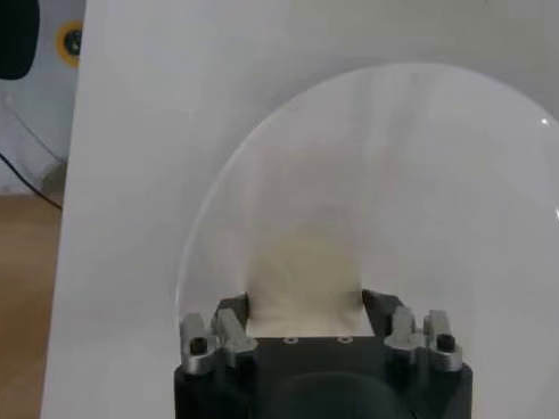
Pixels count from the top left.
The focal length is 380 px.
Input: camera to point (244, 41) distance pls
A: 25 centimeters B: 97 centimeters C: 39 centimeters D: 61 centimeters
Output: A
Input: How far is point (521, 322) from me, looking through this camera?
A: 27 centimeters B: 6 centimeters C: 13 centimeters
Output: A
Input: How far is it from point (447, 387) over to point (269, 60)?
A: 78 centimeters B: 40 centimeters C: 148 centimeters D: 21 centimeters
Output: D
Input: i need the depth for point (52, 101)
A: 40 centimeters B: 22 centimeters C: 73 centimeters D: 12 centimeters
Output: C
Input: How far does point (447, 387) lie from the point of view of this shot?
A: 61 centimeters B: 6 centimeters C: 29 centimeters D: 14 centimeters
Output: D
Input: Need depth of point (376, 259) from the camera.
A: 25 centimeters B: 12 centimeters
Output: A
